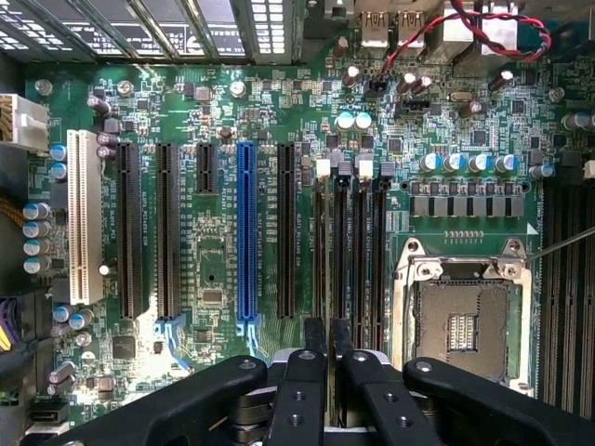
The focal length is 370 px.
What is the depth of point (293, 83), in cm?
19.4
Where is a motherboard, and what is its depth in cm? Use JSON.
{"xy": [215, 269], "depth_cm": 19.7}
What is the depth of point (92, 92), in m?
0.19
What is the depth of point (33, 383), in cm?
17.9
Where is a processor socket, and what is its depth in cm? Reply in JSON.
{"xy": [462, 311], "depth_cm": 19.9}
